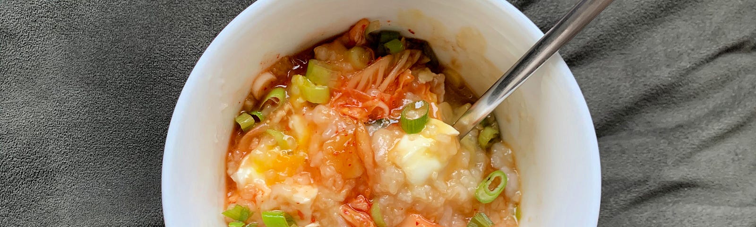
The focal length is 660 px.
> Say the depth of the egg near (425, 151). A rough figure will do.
263mm.
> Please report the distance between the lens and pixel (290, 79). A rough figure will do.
277mm.
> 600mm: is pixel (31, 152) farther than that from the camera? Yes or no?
No.
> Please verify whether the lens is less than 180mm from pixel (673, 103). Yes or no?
No.
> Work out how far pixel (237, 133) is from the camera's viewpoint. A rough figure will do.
274mm.
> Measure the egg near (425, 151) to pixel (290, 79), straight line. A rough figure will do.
64mm.
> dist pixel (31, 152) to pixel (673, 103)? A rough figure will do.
291mm.
